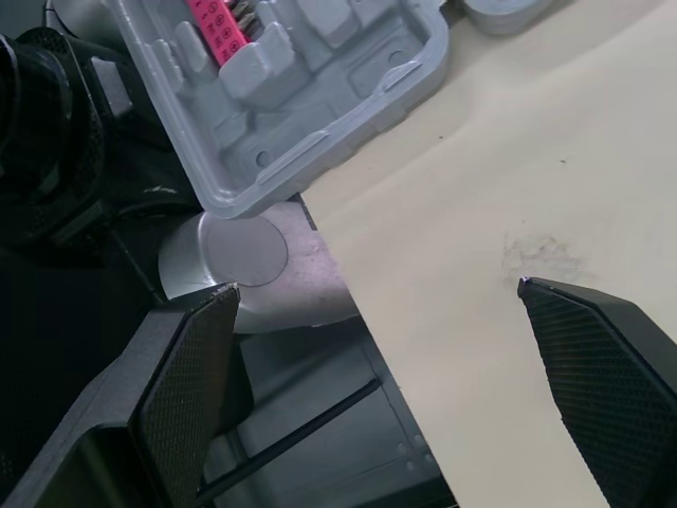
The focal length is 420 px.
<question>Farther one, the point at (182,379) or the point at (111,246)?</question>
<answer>the point at (111,246)</answer>
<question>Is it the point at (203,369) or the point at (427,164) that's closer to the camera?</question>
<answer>the point at (203,369)</answer>
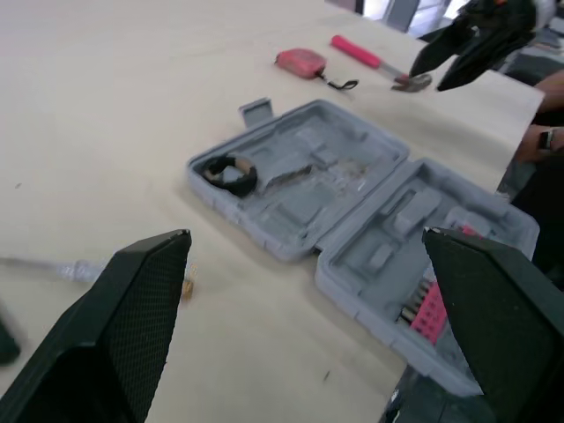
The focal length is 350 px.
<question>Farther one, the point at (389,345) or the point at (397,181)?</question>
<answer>the point at (397,181)</answer>
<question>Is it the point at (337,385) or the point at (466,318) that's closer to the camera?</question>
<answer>the point at (466,318)</answer>
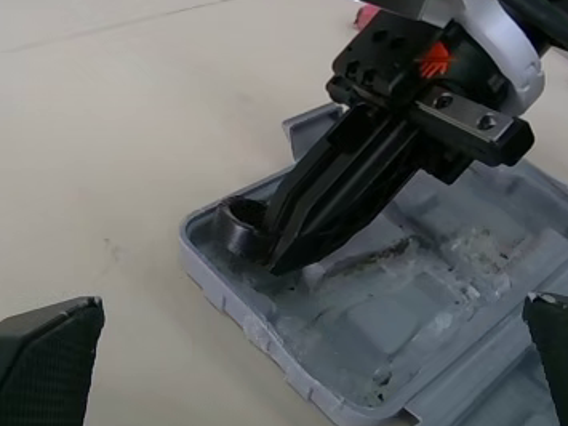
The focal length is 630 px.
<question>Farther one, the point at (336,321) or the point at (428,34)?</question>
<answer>the point at (336,321)</answer>
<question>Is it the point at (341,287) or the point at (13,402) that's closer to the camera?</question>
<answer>the point at (13,402)</answer>
